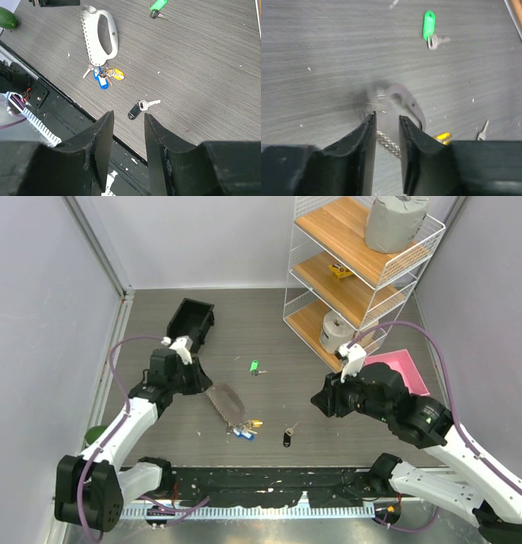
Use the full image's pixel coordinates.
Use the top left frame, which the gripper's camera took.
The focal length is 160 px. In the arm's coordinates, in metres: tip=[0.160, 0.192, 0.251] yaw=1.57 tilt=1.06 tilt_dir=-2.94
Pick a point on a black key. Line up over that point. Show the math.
Black key: pixel (134, 111)
Going straight down, the gripper lands at: (163, 120)
Error right in the picture ≈ -0.069 m
Error up in the picture ≈ 0.023 m
Picture right, in the arm's axes = (cos(yaw), sin(yaw)) = (cos(1.57), sin(1.57)) = (0.001, 1.000)
Picture up, in the arm's axes = (-sin(yaw), cos(yaw)) = (-1.000, 0.001)
Move = error right × picture right + error up × picture up = -0.069 × (0.001, 1.000) + 0.023 × (-1.000, 0.001) = (-0.023, -0.069) m
Goal = tip + move = (0.160, 0.192) + (-0.023, -0.069) = (0.137, 0.123) m
Length of the move = √((-0.023)² + (-0.069)²) = 0.073 m
Lined up before moving (within 0.02 m)? 0.073 ≥ 0.02, so no
